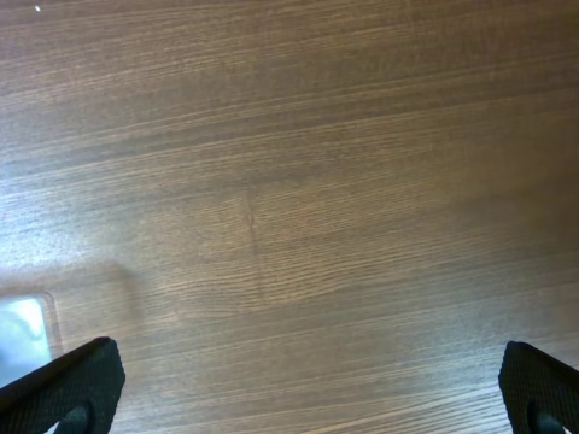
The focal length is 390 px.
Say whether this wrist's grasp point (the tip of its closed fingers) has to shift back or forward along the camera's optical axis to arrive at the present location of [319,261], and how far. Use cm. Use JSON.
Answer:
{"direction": "forward", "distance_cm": 24.3}

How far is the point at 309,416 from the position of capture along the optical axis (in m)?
0.347

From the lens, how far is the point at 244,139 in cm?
33.2

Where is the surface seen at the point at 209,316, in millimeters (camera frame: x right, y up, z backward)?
(-68, -86, -341)

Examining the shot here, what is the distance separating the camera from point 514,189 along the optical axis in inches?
13.14

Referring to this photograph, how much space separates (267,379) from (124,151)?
0.229 m

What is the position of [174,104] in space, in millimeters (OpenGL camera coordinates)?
(-95, 94, -330)

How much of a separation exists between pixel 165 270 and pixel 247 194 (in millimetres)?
95

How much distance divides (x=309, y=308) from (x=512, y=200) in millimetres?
203

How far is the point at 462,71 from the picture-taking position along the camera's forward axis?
0.328 meters

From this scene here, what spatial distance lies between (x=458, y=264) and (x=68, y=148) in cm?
34.7

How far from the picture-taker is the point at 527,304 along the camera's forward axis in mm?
340

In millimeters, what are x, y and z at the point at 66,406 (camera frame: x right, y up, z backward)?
(-42, -36, -77)

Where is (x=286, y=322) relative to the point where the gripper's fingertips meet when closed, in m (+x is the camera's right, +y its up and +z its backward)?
(-0.008, -0.057, -0.246)

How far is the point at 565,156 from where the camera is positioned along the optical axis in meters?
0.332

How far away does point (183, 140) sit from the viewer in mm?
332

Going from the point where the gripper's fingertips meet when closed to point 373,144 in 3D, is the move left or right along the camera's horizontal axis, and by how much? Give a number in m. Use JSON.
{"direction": "right", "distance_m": 0.067}

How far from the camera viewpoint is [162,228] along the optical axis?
1.103 ft

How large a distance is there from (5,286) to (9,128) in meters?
0.131

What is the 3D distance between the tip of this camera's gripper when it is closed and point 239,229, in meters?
0.247

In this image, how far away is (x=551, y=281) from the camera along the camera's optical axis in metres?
0.339

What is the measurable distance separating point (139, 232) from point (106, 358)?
261 millimetres
